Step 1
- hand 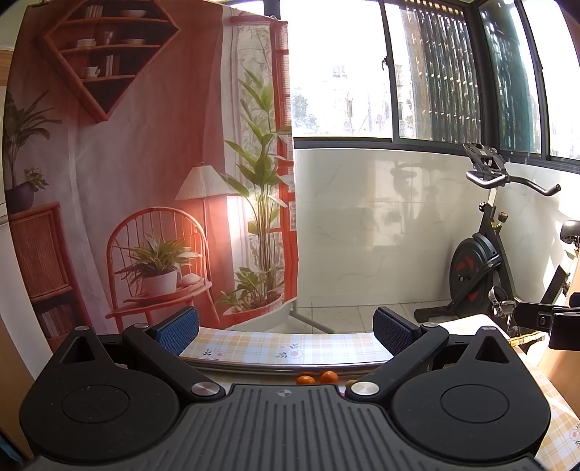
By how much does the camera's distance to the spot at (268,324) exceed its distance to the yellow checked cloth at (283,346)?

0.72 metres.

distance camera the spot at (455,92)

1.42 metres.

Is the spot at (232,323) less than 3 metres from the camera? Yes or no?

Yes.

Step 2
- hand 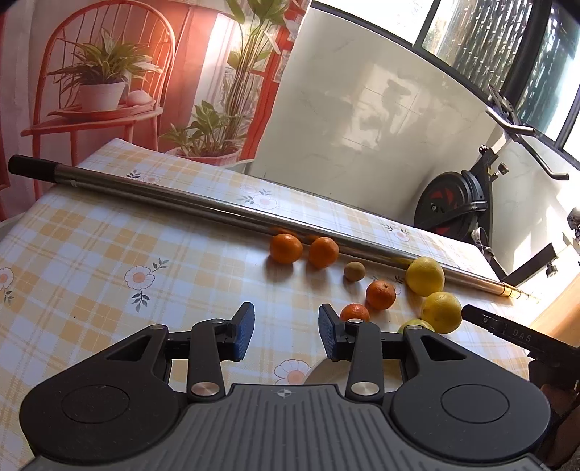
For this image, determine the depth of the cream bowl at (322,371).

0.21 metres.

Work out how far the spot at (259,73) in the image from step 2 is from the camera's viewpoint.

0.88 metres.

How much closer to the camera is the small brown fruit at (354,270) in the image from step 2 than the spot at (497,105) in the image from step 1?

0.94 metres.

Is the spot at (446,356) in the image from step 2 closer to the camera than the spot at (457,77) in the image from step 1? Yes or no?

Yes.

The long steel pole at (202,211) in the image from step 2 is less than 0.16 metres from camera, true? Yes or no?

No.

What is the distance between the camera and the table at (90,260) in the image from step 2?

0.23 metres.

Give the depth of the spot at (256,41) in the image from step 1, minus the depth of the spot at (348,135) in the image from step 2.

-0.35 metres.

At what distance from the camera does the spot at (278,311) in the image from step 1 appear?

1.41 metres.

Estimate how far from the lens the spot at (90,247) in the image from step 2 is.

0.24 metres.

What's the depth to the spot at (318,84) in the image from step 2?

1.15 metres.

